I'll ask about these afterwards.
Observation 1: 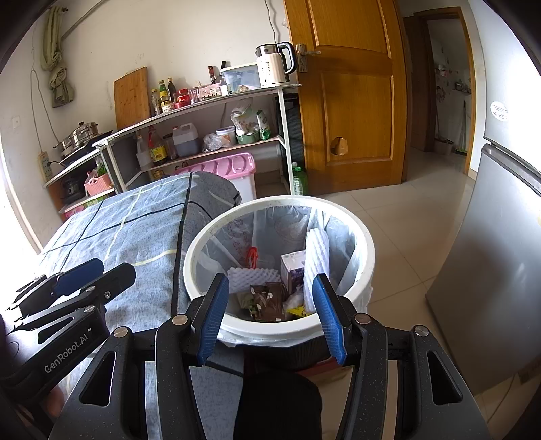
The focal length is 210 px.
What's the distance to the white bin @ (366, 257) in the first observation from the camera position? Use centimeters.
roughly 21.5 centimeters
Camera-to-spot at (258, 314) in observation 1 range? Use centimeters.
roughly 29.5 centimeters
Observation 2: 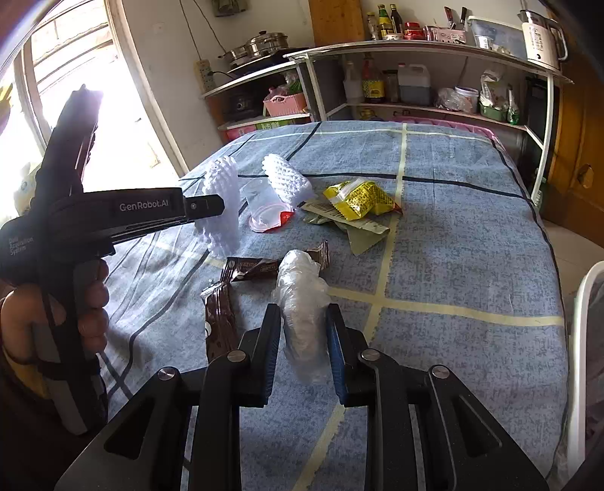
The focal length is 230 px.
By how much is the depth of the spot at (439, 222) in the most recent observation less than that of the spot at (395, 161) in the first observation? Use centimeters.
107.7 centimeters
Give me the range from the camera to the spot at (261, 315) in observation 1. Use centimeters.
roughly 25.9 centimeters
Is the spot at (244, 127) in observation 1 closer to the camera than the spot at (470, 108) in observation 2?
no
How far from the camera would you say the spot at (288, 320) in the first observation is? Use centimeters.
roughly 24.8 centimeters
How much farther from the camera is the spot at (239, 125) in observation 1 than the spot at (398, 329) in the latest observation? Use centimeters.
101.9 centimeters
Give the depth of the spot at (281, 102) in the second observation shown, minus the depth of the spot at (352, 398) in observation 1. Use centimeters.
88.3 centimeters
